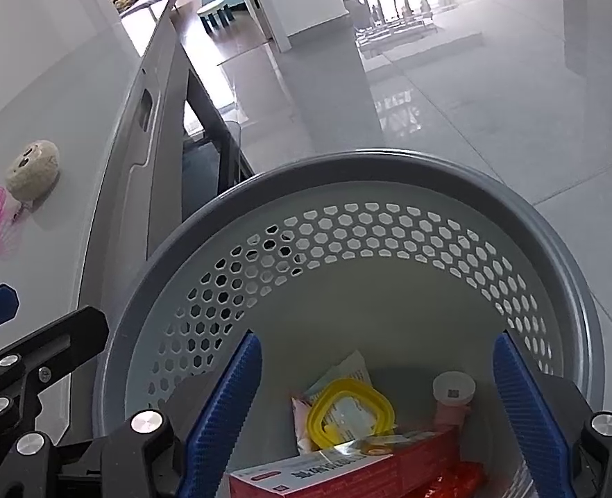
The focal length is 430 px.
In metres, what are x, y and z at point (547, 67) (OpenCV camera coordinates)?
(0.945, -0.737, 1.398)

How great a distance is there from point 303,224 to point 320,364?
0.161 meters

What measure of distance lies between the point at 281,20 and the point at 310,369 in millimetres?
2254

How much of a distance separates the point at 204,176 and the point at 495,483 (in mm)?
787

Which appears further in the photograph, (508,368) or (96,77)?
(96,77)

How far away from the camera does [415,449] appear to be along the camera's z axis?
0.937 feet

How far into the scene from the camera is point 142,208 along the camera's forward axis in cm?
41.6

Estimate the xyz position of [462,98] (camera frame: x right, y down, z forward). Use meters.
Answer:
(0.569, -0.562, 1.441)

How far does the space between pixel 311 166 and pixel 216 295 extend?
0.372 feet

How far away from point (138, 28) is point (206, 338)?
2.460 feet

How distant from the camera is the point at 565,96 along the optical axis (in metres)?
1.258

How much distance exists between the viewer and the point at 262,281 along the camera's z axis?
0.321 m

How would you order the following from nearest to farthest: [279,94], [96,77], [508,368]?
[508,368] < [96,77] < [279,94]

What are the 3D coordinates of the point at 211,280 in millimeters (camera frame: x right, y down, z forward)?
(-67, 22, 295)

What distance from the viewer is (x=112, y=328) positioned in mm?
240

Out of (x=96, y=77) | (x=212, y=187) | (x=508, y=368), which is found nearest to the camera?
(x=508, y=368)

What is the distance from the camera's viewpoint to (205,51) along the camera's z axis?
2805 mm

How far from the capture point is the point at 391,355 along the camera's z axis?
382 mm

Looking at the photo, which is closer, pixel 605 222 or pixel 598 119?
pixel 605 222

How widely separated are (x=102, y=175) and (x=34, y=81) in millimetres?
1025

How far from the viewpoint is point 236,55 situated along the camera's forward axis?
2.497 metres

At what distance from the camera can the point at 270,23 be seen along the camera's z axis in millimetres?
2171

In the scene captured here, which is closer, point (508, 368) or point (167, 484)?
point (167, 484)
